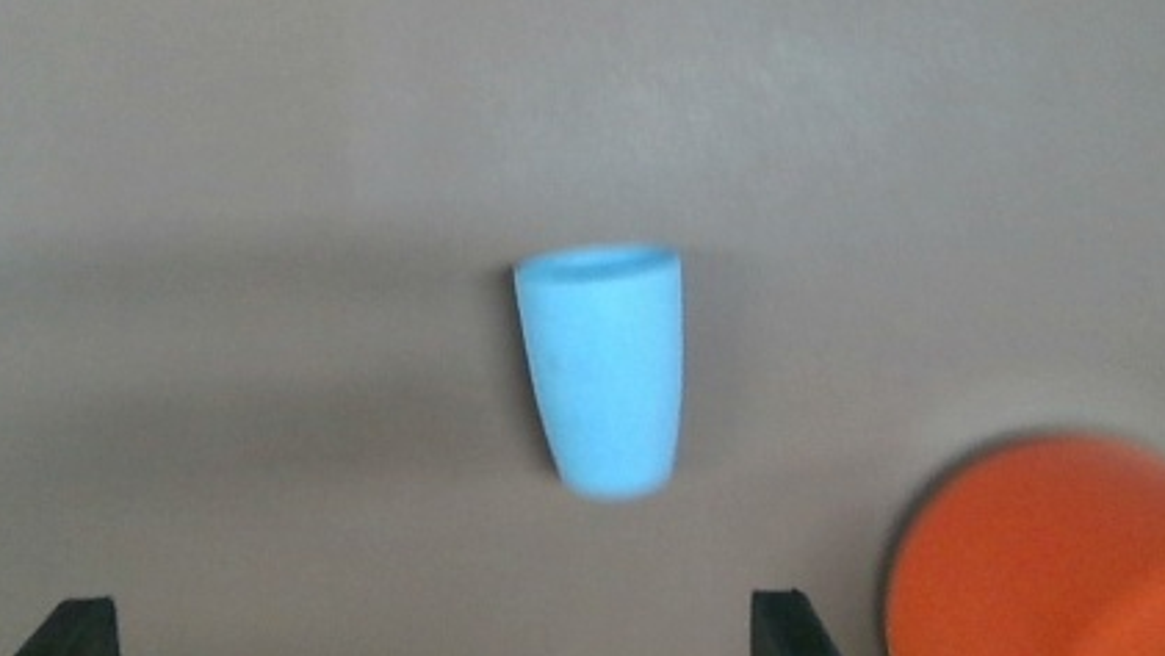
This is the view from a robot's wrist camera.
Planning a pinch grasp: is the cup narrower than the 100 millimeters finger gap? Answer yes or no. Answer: yes
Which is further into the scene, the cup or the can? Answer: the cup
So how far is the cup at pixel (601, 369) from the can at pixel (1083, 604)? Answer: 206 millimeters
